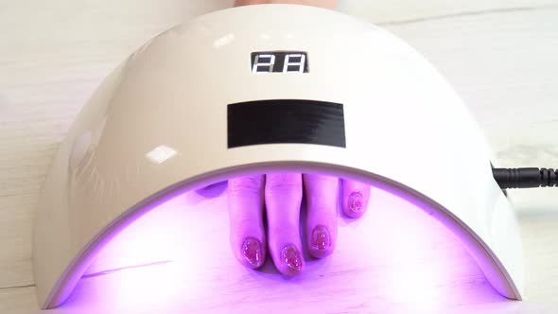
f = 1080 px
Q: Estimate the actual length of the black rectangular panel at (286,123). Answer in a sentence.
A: I'd say 5.1 cm.
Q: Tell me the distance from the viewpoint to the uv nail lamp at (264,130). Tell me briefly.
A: Depth: 46.7 cm.
